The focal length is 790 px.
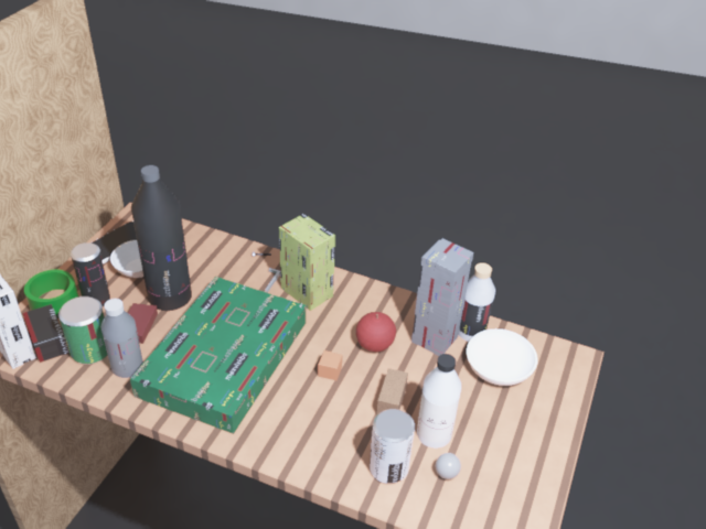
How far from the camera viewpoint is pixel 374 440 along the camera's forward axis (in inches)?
49.55

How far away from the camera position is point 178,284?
155.9cm

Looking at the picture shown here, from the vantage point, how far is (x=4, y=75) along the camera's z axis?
56.10 inches

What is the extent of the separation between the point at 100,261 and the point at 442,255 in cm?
65.7

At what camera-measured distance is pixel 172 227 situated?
1469mm

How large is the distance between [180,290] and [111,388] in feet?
0.775

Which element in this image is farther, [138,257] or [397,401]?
[138,257]

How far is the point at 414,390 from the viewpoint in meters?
1.461

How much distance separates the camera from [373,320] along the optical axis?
4.902 ft

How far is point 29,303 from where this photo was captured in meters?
1.557

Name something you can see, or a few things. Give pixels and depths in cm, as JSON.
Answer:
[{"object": "ball", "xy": [448, 465], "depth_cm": 129.5}, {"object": "bottle", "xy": [439, 403], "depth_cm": 128.8}, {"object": "box", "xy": [2, 315], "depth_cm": 138.8}]

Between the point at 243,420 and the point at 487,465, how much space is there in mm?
432

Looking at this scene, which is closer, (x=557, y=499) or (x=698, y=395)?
(x=557, y=499)

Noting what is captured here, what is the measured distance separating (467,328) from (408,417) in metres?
0.330

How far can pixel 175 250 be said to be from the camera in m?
1.506

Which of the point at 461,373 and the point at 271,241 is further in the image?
the point at 271,241

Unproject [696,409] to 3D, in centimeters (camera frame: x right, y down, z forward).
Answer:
(107.5, 45.4, 243.7)

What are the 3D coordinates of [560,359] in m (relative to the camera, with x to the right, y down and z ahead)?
(0.406, 0.187, 1.531)
